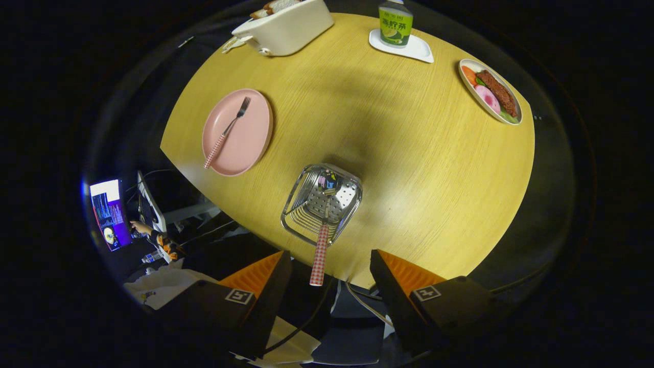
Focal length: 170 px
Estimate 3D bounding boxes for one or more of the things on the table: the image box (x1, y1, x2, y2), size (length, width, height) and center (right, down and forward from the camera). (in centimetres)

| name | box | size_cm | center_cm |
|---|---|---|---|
| pink plate | [202, 89, 273, 176] | [21.7, 19.8, 2.0] | [-20.4, -13.9, 30.5] |

